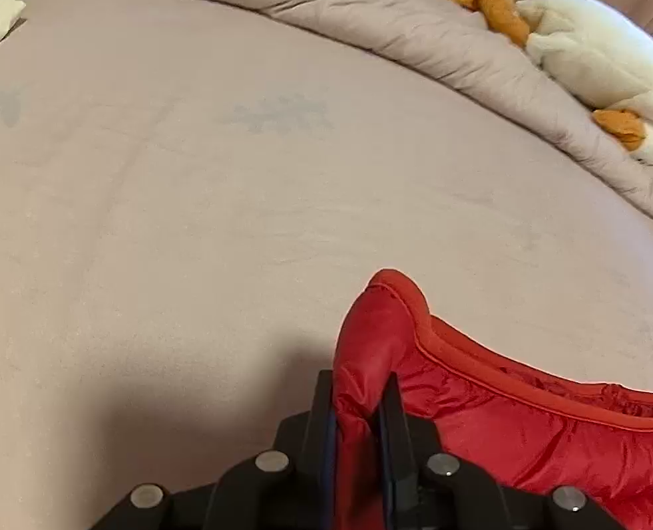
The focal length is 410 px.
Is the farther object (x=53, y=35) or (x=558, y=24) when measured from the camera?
(x=558, y=24)

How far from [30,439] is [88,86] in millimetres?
281

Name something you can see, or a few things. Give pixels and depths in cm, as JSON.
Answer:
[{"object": "pale pink bed sheet", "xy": [160, 246], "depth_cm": 23.2}]

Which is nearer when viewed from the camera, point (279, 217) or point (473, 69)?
point (279, 217)

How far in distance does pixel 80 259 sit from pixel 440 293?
0.792 ft

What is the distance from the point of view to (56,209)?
217mm

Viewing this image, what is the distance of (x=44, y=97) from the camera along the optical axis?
26.3 centimetres

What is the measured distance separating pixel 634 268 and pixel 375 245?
1.390 feet

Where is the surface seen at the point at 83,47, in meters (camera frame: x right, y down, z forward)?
(-0.245, -0.217, 0.313)

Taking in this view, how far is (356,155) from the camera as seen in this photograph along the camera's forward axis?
350 mm

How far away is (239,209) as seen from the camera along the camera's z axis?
0.883ft

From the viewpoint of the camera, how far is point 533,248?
1.230ft

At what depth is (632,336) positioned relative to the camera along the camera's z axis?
365mm

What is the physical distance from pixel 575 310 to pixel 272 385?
30.3 centimetres

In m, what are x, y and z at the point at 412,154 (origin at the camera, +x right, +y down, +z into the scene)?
(0.082, -0.108, 0.384)

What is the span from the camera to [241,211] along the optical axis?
0.269 metres

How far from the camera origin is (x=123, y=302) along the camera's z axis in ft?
0.670

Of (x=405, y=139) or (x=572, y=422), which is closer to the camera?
(x=572, y=422)
